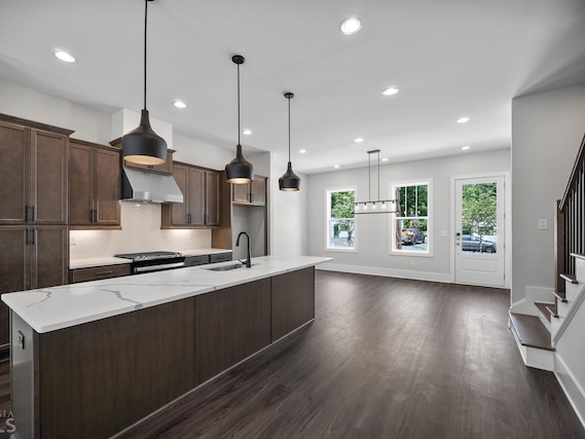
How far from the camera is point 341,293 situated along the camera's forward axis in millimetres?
5462

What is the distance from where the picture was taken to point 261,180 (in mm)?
6062

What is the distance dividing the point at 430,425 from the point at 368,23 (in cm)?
292

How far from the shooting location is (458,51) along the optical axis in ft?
8.62

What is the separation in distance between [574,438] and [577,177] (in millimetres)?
2126

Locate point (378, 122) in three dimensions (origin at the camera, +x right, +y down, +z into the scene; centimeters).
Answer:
(132, -150, 443)

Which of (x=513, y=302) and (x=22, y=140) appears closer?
(x=22, y=140)

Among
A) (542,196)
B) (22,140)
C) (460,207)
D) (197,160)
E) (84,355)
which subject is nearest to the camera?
(84,355)

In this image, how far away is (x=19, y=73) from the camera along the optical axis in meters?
2.83

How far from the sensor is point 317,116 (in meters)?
4.15

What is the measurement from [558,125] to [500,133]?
1.65m

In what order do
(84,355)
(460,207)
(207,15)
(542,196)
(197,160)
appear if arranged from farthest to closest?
1. (460,207)
2. (197,160)
3. (542,196)
4. (207,15)
5. (84,355)

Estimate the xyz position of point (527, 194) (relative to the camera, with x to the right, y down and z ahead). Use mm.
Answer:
(2899, -306, 3606)

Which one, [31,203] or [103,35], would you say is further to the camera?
[31,203]

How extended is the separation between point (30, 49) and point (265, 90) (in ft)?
7.33

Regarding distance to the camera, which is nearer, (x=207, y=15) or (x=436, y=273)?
(x=207, y=15)

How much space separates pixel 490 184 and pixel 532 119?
290 cm

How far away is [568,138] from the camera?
341 centimetres

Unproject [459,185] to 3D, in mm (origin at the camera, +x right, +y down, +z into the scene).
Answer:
(3704, -761, 6461)

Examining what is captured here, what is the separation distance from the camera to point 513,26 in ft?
7.55

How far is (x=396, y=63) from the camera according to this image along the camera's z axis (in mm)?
2792

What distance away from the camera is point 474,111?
4032 millimetres

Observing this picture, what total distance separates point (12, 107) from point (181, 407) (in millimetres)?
3665
